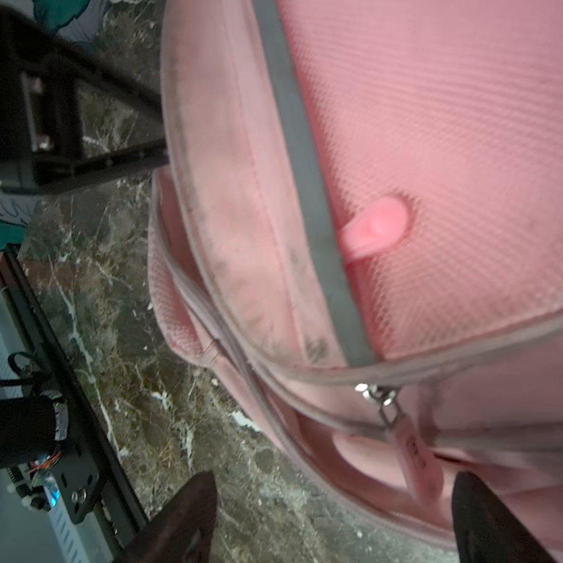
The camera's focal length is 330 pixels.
If the bag at pixel column 475, row 209 stays put, which way does the grey strip at pixel column 290, row 104 go to reach it, right or left? right
To get the bag at pixel column 475, row 209 onto the grey strip at pixel column 290, row 104, is the required image direction down or up? up
